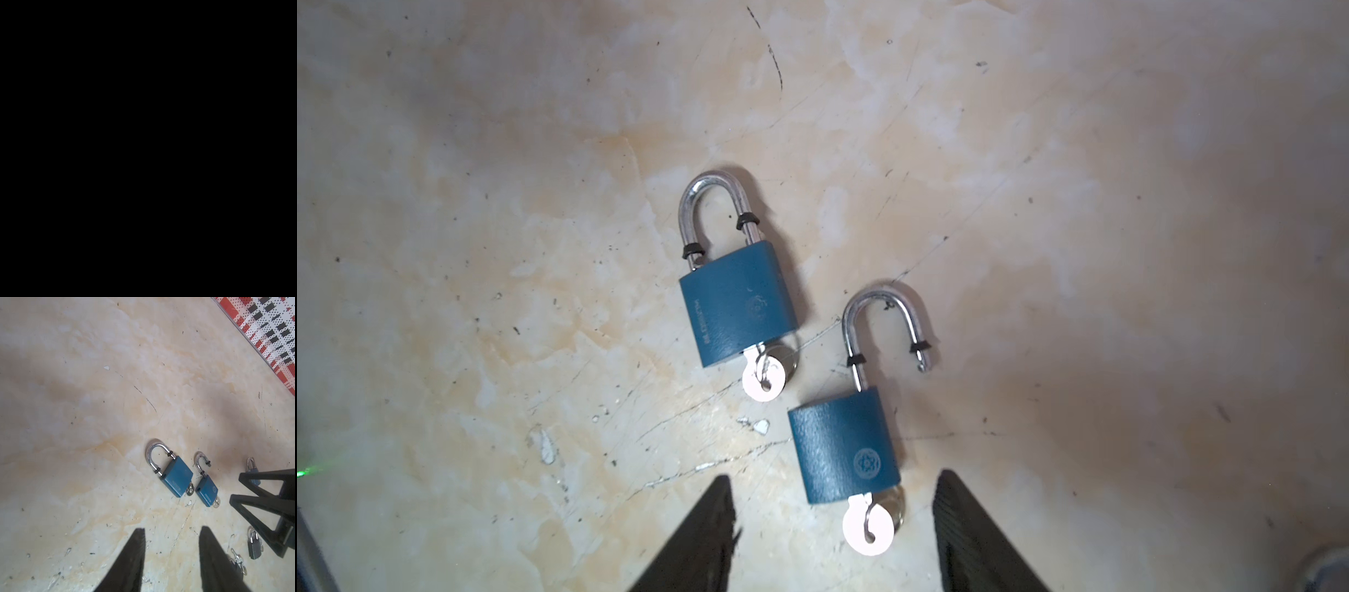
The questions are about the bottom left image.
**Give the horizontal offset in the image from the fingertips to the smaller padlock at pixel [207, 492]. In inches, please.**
Roughly 2.4 inches right.

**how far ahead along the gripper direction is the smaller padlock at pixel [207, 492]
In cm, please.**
Roughly 15.0 centimetres.

